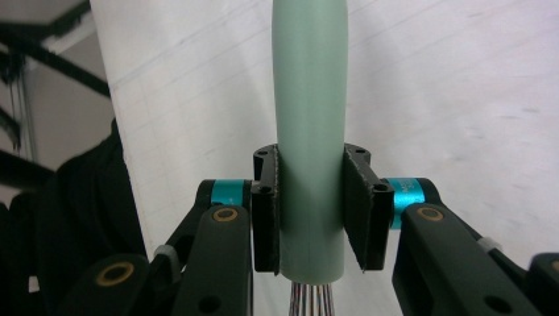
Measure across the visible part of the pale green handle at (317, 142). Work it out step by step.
True span ≈ 2.1 cm
Endpoints: (278, 142), (343, 142)
Apparent span = 343 − 278 = 65 px
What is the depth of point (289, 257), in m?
0.10
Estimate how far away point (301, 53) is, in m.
0.08
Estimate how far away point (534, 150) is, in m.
0.13
